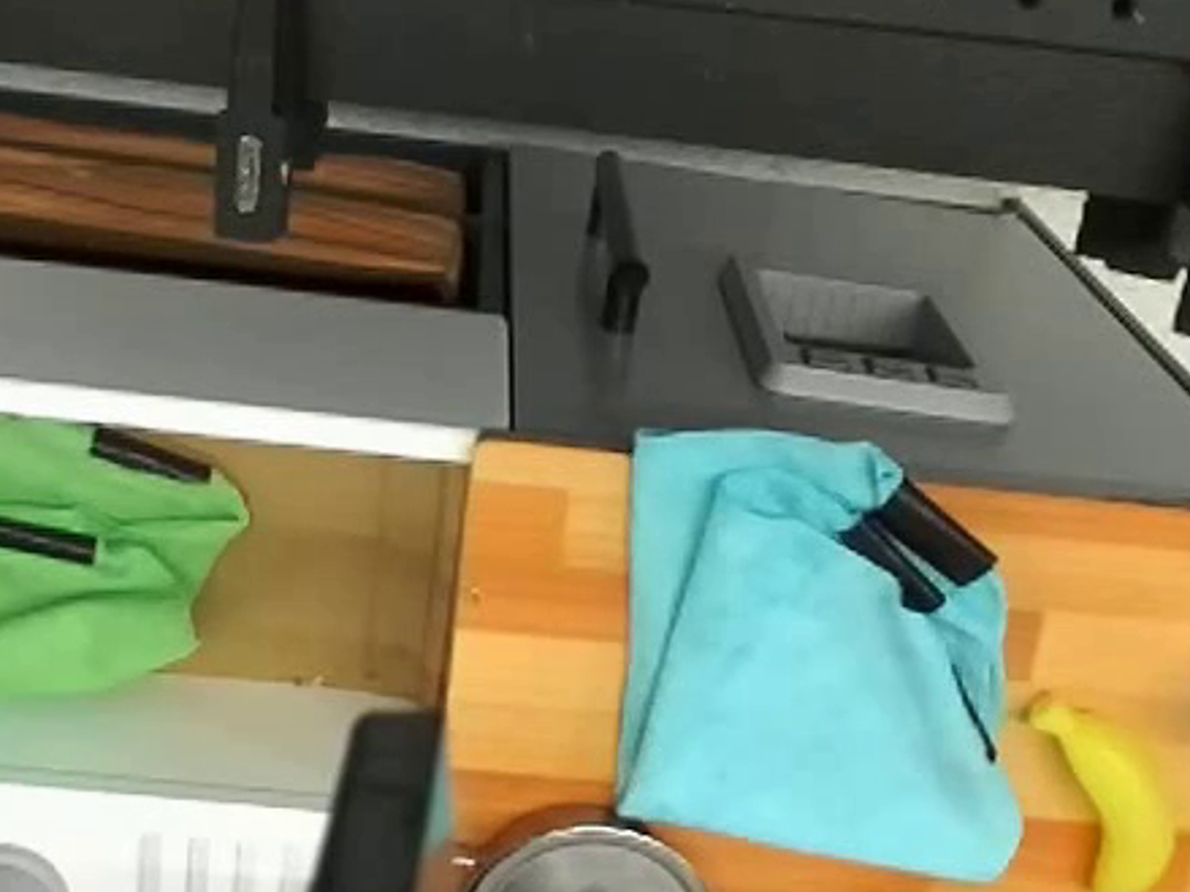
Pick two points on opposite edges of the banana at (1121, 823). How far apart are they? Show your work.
Physical size ≈ 7.9 cm
Endpoints: (1071, 705), (1150, 890)
Size in pixels = √((1150 − 1071)² + (890 − 705)²) = 201 px
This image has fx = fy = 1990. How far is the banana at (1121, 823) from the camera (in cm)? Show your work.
Distance = focal length × physical size / size in pixels = 1990 × 7.9 / 201 = 78.2 cm
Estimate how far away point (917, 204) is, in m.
1.216
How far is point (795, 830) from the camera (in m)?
0.777
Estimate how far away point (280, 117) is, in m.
0.533
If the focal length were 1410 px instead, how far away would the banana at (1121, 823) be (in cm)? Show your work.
Distance = focal length × physical size / size in pixels = 1410 × 7.9 / 201 = 55.4 cm
